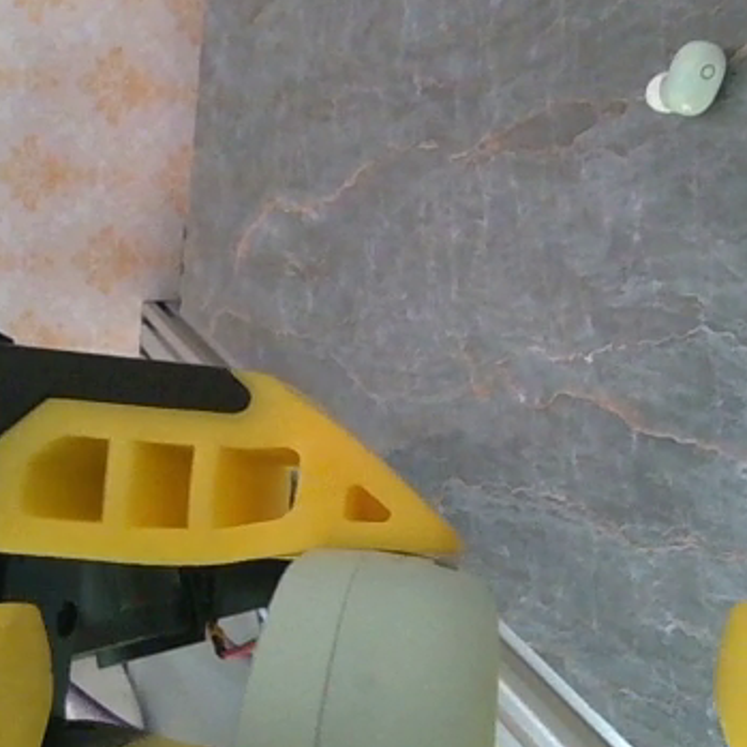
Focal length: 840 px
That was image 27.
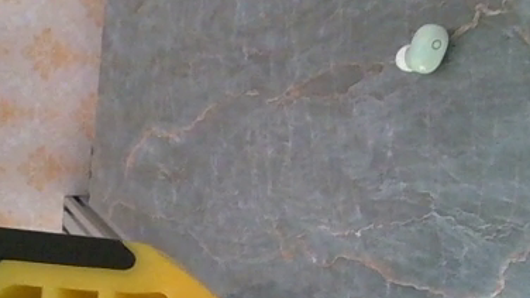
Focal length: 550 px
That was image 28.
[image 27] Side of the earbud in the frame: right.
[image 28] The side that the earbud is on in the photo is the right.
